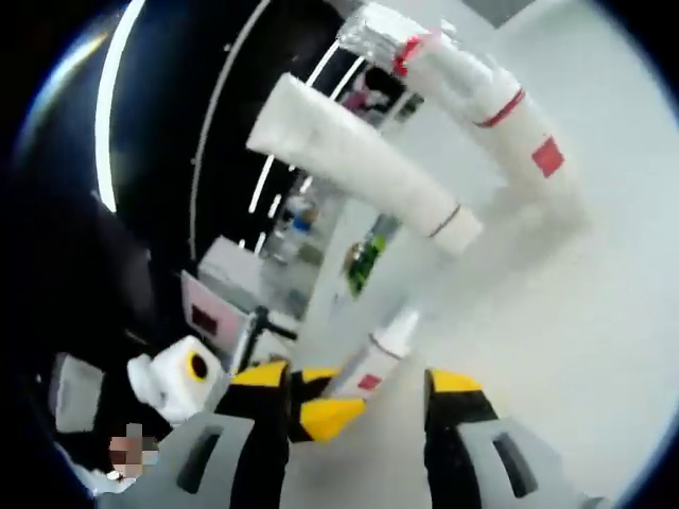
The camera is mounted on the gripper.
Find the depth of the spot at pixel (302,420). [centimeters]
Around 12.9 centimeters
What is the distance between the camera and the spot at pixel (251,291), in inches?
Around 141.6 inches
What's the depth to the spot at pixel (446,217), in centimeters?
Around 15.1 centimeters
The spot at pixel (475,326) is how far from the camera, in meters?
Around 0.121 meters
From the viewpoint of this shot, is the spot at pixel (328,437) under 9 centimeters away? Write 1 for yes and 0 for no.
0
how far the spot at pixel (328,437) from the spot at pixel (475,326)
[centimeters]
Around 12.8 centimeters
